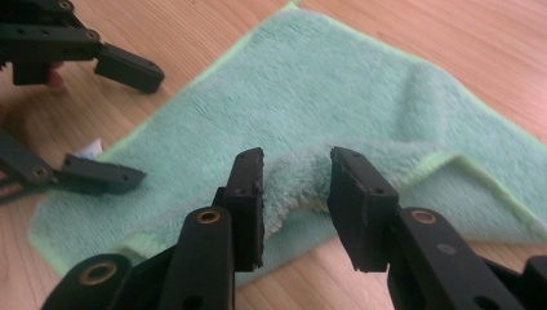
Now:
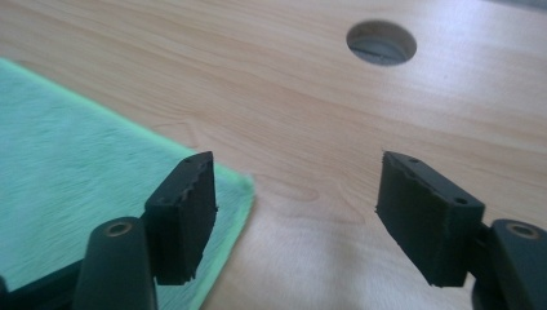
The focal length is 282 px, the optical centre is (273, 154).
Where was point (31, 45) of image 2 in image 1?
[376, 17]
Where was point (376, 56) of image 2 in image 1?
out of view
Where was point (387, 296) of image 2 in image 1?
out of view
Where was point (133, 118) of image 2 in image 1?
[500, 116]
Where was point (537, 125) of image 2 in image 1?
out of view
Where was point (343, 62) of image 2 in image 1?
out of view
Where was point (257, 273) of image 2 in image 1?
out of view
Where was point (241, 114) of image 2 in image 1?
out of view
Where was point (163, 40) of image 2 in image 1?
[512, 40]
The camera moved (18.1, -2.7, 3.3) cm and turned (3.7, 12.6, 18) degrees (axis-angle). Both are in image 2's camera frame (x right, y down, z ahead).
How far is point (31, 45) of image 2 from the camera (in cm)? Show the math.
Match in image 1: (376, 17)
Lens distortion: small
With the camera's turn undone = (376, 17) rotated by (-3.7, -12.6, -18) degrees = (268, 29)
Disparity in x = 268 - 31 = 237 px
Pixels from centre = 268 - 273 = -5 px
Depth = (focal length * move right - pixels from centre * move ahead) / disparity = (282 * 18.1 - (-5) * 3.3) / 237 = (5104.2 - (-16.5)) / 237 = 5120.7 / 237 = 21.6 cm
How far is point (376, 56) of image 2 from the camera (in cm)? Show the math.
Match in image 1: out of view, so can't triangulate
Depth by eye ~ 20.3 cm
